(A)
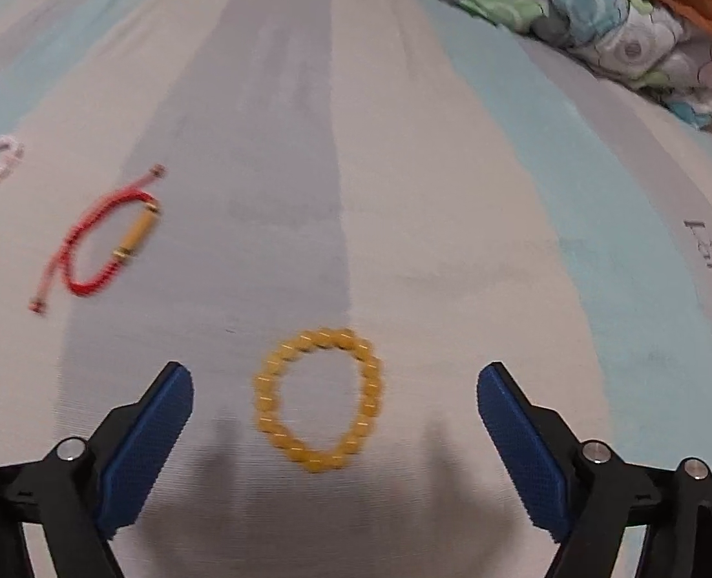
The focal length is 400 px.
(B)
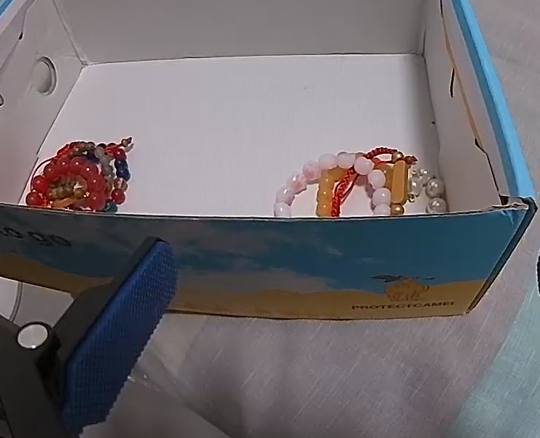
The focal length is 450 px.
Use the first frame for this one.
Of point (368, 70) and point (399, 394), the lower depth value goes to point (399, 394).
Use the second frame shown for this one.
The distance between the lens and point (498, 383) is 21.3 cm.
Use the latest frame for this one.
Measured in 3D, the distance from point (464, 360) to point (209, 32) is 31.4 cm.
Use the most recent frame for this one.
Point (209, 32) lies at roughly 35.5 cm from the camera.
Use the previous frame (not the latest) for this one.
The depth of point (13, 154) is 22.0 cm.
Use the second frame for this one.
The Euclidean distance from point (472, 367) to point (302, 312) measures 9.8 cm.
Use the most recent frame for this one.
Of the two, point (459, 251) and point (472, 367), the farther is point (472, 367).
